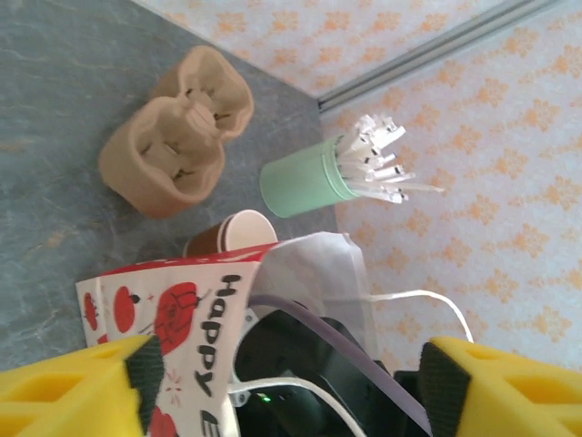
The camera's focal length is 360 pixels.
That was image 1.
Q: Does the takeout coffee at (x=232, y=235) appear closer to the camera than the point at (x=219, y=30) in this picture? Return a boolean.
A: True
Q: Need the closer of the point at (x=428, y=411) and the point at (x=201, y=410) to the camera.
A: The point at (x=428, y=411)
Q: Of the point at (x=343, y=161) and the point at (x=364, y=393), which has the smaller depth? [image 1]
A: The point at (x=364, y=393)
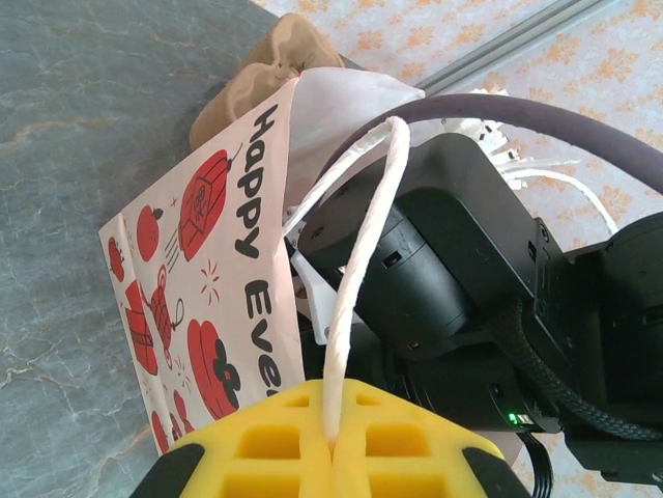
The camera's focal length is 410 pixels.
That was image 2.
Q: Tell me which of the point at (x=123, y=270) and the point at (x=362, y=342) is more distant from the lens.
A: The point at (x=123, y=270)
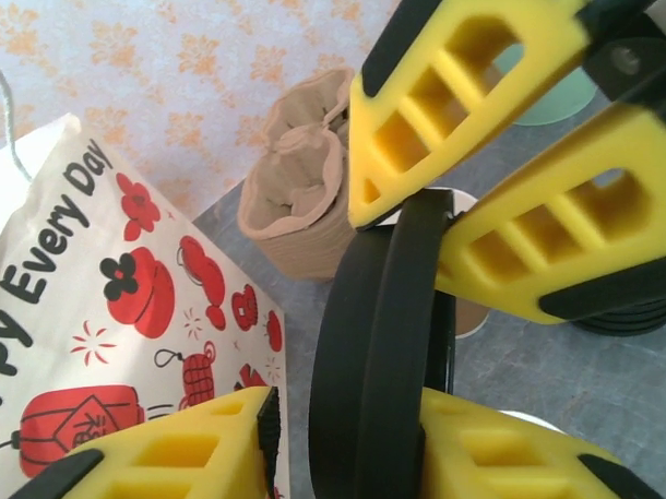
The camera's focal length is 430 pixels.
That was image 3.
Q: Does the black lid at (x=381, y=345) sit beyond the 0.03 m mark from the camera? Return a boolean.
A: True
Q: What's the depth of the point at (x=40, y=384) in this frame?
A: Approx. 0.193 m
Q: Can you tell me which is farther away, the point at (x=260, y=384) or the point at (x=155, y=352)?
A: The point at (x=260, y=384)
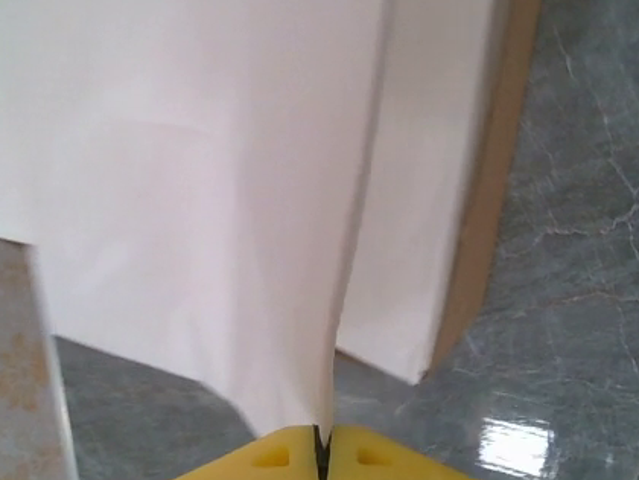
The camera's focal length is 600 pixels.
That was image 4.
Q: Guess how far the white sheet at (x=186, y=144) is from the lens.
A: Approx. 0.178 m
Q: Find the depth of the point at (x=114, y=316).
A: Approx. 0.208 m
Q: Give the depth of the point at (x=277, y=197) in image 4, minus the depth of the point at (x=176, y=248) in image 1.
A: -0.305 m
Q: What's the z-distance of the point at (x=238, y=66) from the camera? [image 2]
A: Approx. 0.513 m
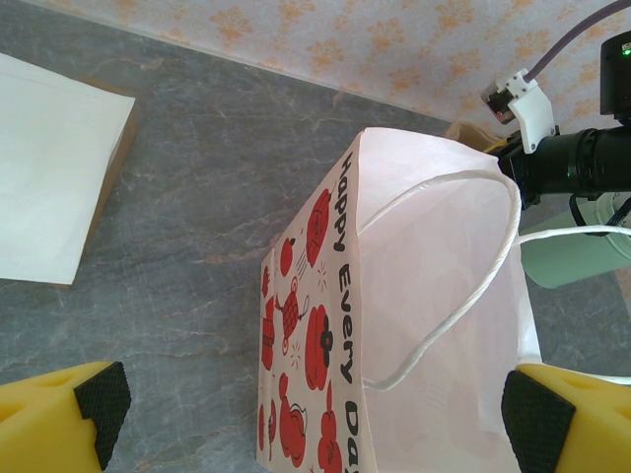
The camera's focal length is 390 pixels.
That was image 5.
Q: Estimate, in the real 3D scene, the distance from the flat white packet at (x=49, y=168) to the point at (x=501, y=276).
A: Approx. 0.394 m
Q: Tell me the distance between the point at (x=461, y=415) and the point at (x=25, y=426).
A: Approx. 0.275 m
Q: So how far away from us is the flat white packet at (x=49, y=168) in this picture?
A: Approx. 0.358 m
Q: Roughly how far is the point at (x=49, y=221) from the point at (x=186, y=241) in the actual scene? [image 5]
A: Approx. 0.136 m
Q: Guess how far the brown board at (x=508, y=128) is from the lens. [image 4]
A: Approx. 0.181 m
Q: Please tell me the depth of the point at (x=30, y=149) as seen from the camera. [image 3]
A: Approx. 0.249 m
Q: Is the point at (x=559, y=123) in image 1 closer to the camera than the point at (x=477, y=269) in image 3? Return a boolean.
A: False
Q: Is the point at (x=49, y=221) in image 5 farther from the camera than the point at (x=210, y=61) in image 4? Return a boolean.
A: True
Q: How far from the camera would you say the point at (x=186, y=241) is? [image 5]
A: Approx. 0.441 m
